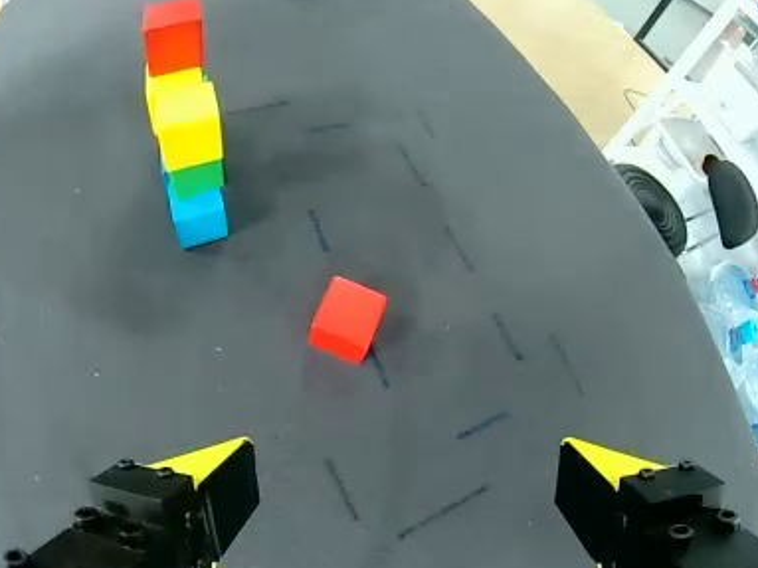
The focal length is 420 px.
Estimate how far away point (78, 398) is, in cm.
16.6
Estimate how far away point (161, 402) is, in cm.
18.3
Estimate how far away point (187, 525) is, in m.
0.062
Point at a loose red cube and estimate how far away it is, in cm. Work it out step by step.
Pixel: (347, 321)
Endpoints: (317, 307), (377, 333)
Size in the image = √((377 - 317)² + (333 - 307)²) = 65 px
True size ≈ 3.2 cm
Depth = focal length × true size / size in the image = 420 × 3.2 / 65 = 20.7 cm
